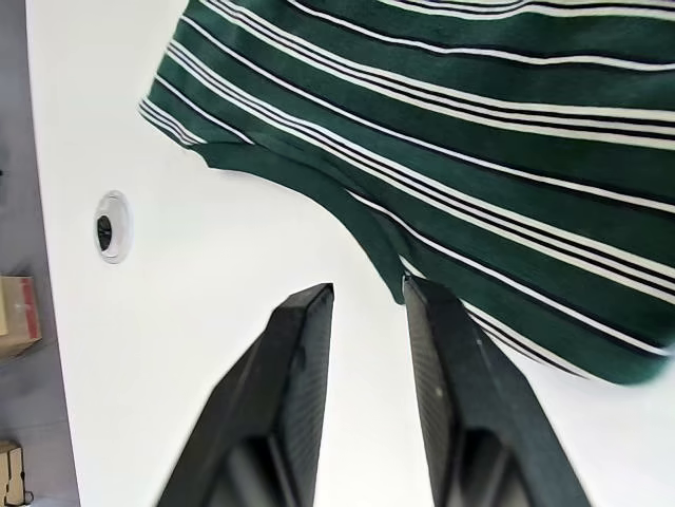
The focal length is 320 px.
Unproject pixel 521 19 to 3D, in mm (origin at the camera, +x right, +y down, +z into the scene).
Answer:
(77, -111, 141)

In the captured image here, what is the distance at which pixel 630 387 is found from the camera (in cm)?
12.4

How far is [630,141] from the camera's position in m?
0.12

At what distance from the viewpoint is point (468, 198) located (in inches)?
5.87

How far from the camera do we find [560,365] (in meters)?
0.14

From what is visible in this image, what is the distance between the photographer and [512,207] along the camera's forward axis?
5.55 inches

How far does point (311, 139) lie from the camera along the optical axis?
193 mm

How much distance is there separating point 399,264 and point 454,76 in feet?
0.31

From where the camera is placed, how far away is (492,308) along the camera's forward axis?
14.5cm

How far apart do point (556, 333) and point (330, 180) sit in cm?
13.8

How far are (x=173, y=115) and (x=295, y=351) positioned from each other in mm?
265

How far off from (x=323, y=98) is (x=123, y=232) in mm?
233

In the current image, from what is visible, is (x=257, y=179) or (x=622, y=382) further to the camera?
(x=257, y=179)

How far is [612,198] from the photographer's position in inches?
4.93

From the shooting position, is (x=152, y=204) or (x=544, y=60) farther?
(x=152, y=204)

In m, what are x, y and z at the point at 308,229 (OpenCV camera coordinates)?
(-0.025, -0.026, 0.200)

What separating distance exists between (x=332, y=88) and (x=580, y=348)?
181 mm

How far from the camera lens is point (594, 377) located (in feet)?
0.42

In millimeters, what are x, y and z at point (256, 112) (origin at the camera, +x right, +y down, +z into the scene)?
(-61, -106, 214)

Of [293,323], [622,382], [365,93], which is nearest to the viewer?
[293,323]

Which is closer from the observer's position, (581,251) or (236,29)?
(581,251)

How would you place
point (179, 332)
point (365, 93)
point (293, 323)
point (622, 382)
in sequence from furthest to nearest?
1. point (179, 332)
2. point (365, 93)
3. point (622, 382)
4. point (293, 323)

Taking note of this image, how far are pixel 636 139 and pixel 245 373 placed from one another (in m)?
0.16
